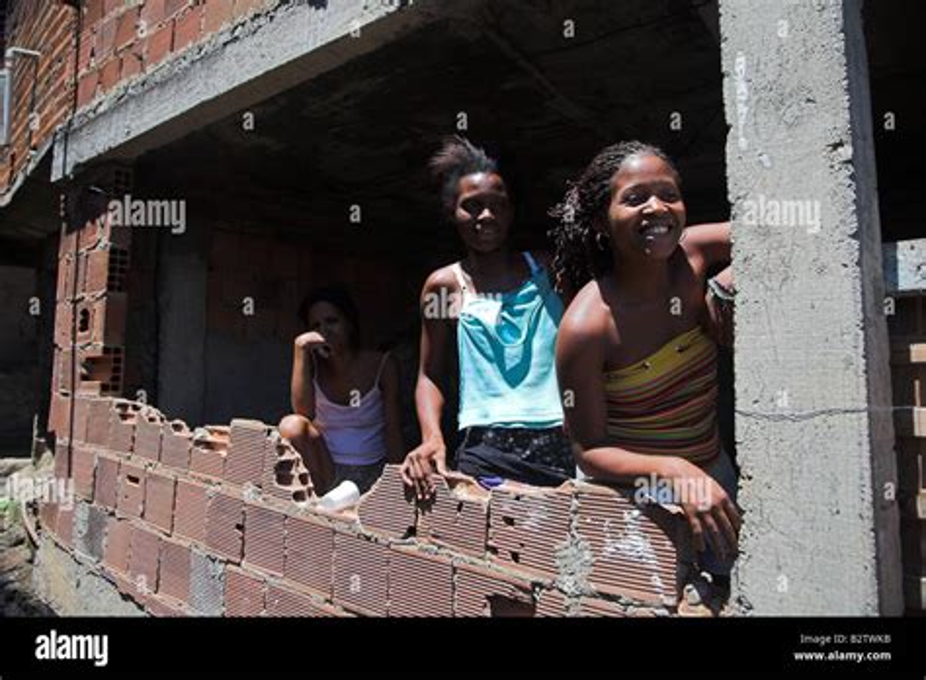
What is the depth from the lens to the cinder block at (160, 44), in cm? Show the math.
Opposite edges: (173, 30), (145, 59)
True size across the view: about 22.9 cm
Apparent size = sqrt((173 - 145)^2 + (59 - 30)^2) = 40 px
Focal length: about 800 px
Depth = focal length * true size / apparent size = 800 * 22.9 / 40 = 458.0 cm
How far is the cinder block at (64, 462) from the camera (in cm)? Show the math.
Opposite edges: (63, 440), (61, 477)
True size across the view: about 24.6 cm
Apparent size = sqrt((63 - 61)^2 + (477 - 440)^2) = 37 px
Depth = focal length * true size / apparent size = 800 * 24.6 / 37 = 531.9 cm
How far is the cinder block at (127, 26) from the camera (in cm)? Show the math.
Opposite edges: (128, 9), (123, 48)
True size across the view: about 24.0 cm
Apparent size = sqrt((128 - 123)^2 + (48 - 9)^2) = 39 px
Depth = focal length * true size / apparent size = 800 * 24.0 / 39 = 492.3 cm
